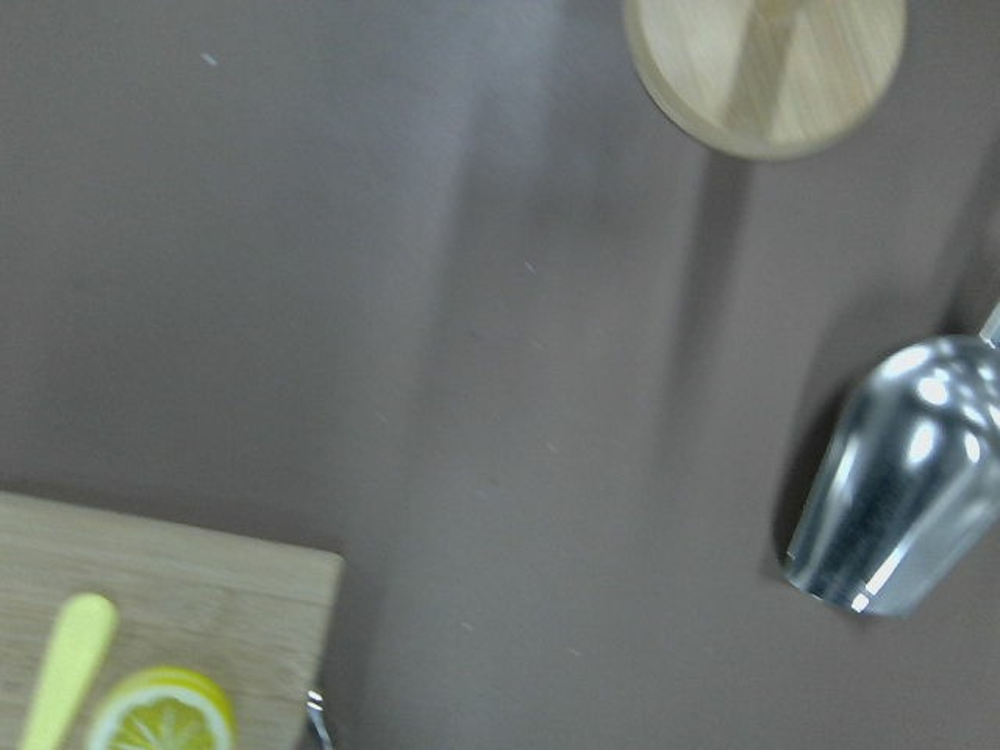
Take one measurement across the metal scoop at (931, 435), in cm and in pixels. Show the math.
Physical span ≈ 14.7 cm
Opposite edges: (862, 612), (970, 336)
Span in pixels = √((970 - 862)² + (612 - 336)²) = 296 px
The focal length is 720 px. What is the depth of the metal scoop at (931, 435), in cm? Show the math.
Distance = focal length · physical span / span in pixels = 720 · 14.7 / 296 = 35.8 cm
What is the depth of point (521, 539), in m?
0.359
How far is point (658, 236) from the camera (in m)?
0.369
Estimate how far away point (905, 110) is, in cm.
38.7
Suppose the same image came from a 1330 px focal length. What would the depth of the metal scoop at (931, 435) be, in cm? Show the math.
Distance = focal length · physical span / span in pixels = 1330 · 14.7 / 296 = 66.1 cm
